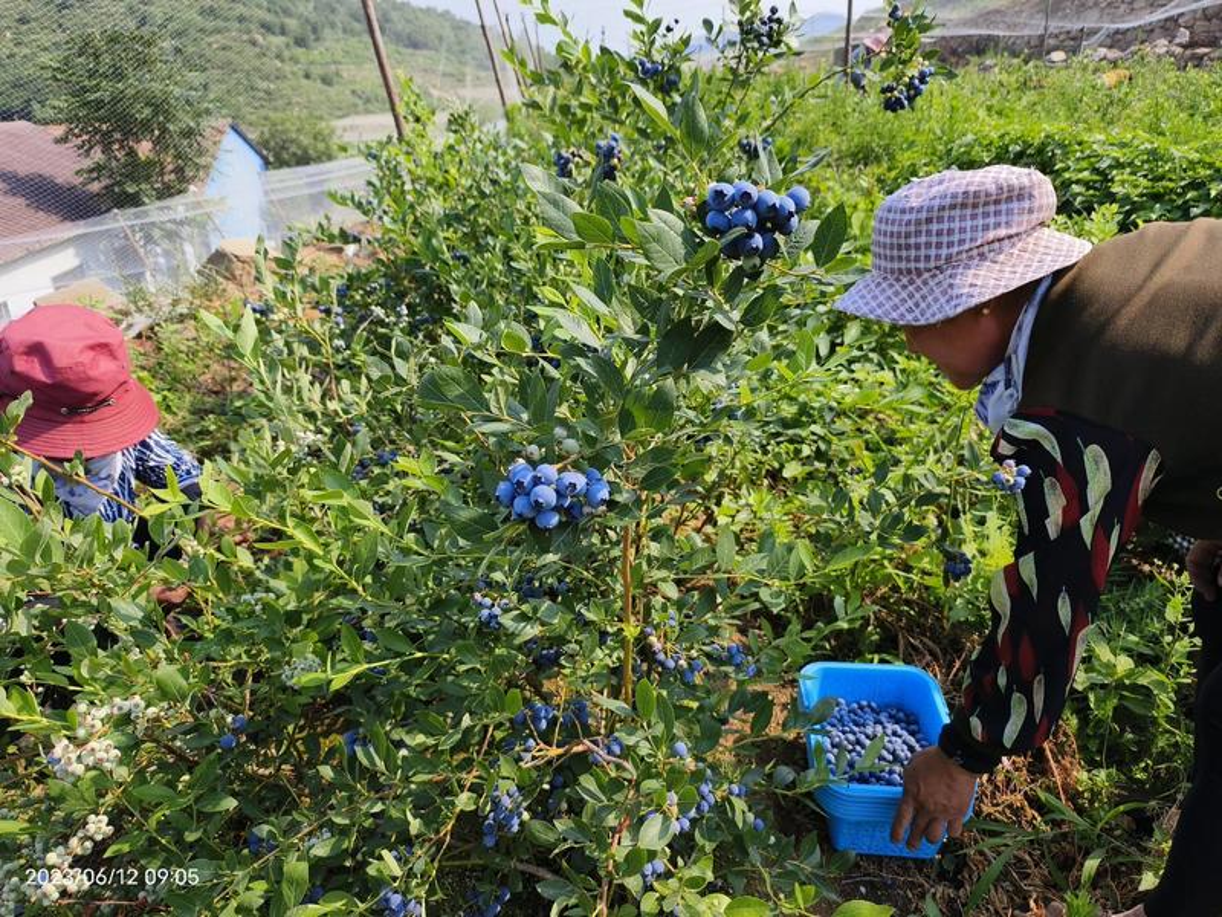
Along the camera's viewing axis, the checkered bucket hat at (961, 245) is 964 millimeters out.
